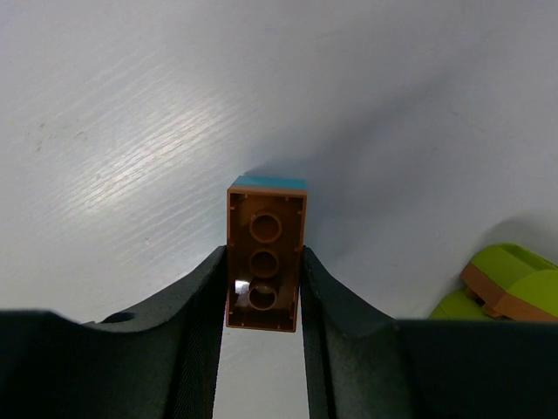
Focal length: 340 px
**Question:** What's the z-distance of the turquoise lego at [268, 182] from the camera?
A: 150 mm
B: 1198 mm
C: 599 mm
D: 300 mm
**Answer:** A

**Question:** Tell me how far into the scene the surface at [298, 369] sits, measured from the camera.
A: 121 mm
B: 195 mm
C: 315 mm
**Answer:** B

**Question:** Judging from the image, how far is the orange-brown lego at [266, 225] from the turquoise lego at [268, 182]?
A: 24 mm
B: 51 mm
**Answer:** A

**Question:** Judging from the image, how far is the surface at [381, 217] from the surface at [298, 369]?
A: 48 mm
B: 69 mm
C: 100 mm
**Answer:** C

**Question:** How much farther away does the surface at [32, 287] sit than the orange-brown lego at [266, 225]?
A: 25 mm
B: 49 mm
C: 6 mm
D: 13 mm
**Answer:** B

**Question:** Is the surface at [381, 217] more distant from the camera than 80 mm?
A: Yes
B: No
**Answer:** A

**Question:** dist the surface at [114, 107] to the surface at [400, 118]?
A: 215 mm
B: 129 mm
**Answer:** B

